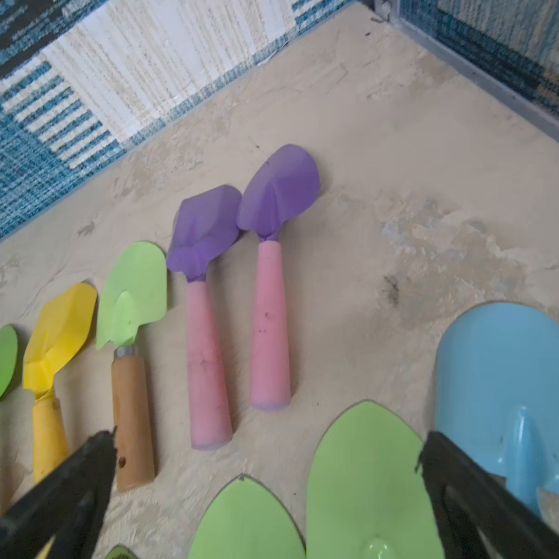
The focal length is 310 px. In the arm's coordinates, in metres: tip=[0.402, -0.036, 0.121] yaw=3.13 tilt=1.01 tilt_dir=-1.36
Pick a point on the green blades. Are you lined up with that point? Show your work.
Green blades: pixel (364, 473)
Spot straight below the gripper: (331, 460)
Gap right in the picture ≈ 0.018 m
Gap up in the picture ≈ -0.006 m
Picture right, in the arm's axes = (cos(yaw), sin(yaw)) = (cos(3.13), sin(3.13)) = (-1.000, 0.012)
Picture up, in the arm's axes = (-sin(yaw), cos(yaw)) = (-0.012, -1.000)
Move = gap right * picture right + gap up * picture up = 0.018 * (-1.000, 0.012) + (-0.006) * (-0.012, -1.000) = (-0.018, 0.006) m
New position = tip + move = (0.402, -0.036) + (-0.018, 0.006) = (0.384, -0.030) m
Length of the move = sqrt((-0.018)^2 + 0.006^2) = 0.019 m
Lined up (within 0.02 m)? 0.019 < 0.02, so yes
